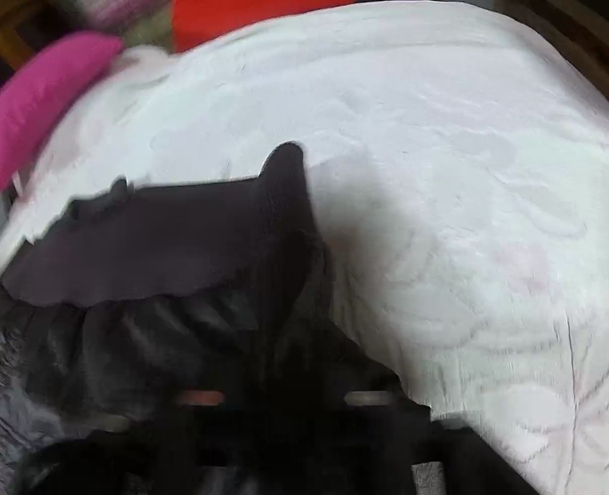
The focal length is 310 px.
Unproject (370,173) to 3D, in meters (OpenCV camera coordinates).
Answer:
(0.047, -0.052, 0.213)

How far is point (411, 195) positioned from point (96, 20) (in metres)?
1.059

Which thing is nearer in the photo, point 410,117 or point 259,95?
point 410,117

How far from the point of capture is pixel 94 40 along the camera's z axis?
389mm

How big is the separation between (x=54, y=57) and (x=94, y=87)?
126mm

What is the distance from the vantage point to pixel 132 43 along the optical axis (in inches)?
28.58

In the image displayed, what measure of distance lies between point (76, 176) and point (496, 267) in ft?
1.826

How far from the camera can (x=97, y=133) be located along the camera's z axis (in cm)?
44.3

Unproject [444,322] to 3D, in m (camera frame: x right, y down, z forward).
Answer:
(0.077, 0.040, 0.153)

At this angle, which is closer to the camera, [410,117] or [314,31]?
[410,117]

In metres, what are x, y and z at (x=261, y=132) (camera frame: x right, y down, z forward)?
(-0.038, -0.107, 0.273)

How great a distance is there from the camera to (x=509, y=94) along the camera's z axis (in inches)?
8.47

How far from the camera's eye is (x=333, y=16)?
395 millimetres

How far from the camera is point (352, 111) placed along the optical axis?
250 mm

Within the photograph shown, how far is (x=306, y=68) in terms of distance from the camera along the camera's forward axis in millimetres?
312

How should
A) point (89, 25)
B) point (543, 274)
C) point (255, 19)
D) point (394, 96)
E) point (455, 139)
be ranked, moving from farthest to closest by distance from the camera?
1. point (89, 25)
2. point (255, 19)
3. point (394, 96)
4. point (455, 139)
5. point (543, 274)

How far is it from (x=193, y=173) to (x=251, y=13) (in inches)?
17.61

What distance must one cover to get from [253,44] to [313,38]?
10.3 cm

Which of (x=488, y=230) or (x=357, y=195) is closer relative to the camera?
(x=488, y=230)

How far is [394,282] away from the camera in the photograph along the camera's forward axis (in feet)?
0.568

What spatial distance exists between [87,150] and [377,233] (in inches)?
20.35

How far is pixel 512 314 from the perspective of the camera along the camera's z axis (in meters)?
0.142

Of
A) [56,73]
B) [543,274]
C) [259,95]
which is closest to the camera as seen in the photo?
[543,274]
